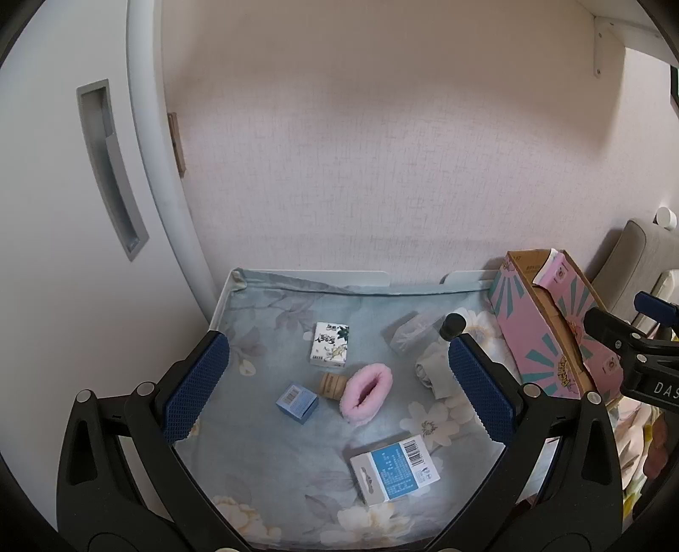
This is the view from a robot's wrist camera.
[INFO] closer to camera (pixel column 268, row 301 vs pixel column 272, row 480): pixel column 272, row 480
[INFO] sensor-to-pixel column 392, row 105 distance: 27.2 centimeters
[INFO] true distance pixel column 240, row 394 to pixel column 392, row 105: 43.3 centimeters
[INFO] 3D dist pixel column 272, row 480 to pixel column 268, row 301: 29.9 centimeters
